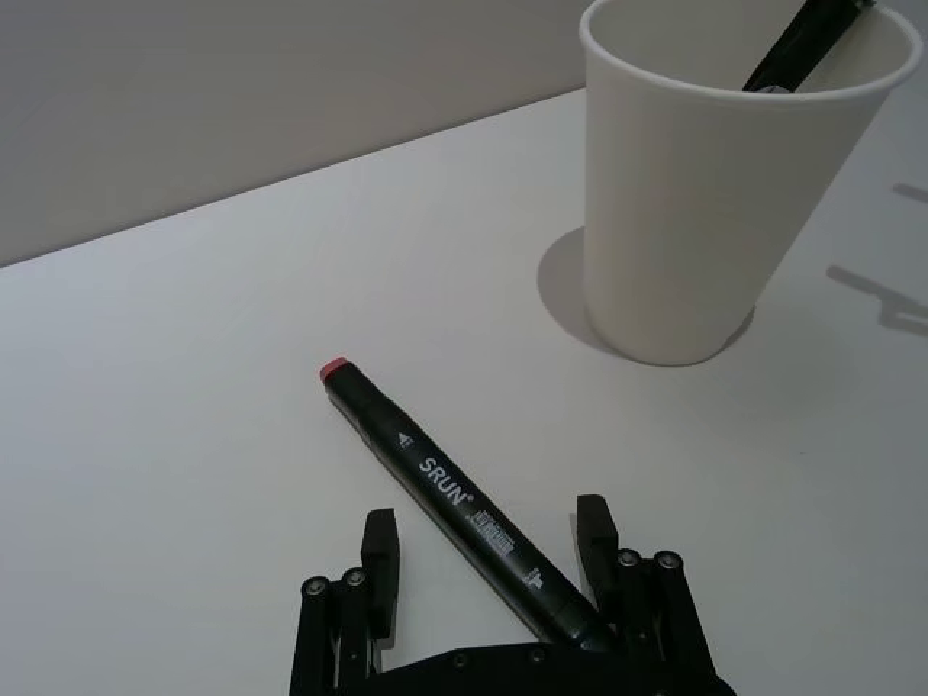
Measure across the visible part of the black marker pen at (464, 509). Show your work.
Real size ≈ 1.7 cm
Edge pixels: (443, 530), (482, 492)
Size in the image = sqrt((482 - 443)^2 + (530 - 492)^2) = 54 px
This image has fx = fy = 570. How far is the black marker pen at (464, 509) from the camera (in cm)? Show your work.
Distance = focal length * real size / size in the image = 570 * 1.7 / 54 = 17.9 cm
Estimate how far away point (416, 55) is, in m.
0.318
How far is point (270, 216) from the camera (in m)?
0.296
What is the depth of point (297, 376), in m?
0.230
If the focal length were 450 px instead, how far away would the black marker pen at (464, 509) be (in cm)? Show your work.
Distance = focal length * real size / size in the image = 450 * 1.7 / 54 = 14.2 cm
